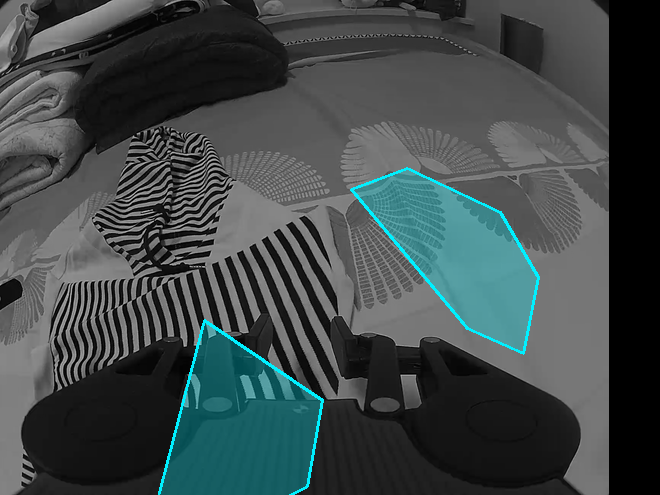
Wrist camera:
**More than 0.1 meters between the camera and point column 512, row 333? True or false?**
True.

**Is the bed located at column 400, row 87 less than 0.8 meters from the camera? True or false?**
True.

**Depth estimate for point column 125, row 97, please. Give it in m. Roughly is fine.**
0.53 meters.

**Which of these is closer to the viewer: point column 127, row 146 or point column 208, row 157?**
Point column 208, row 157.

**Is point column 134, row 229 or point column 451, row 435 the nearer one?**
Point column 451, row 435.

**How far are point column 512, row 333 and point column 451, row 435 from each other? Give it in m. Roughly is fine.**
0.26 meters.

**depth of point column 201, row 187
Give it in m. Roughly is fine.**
0.41 meters.

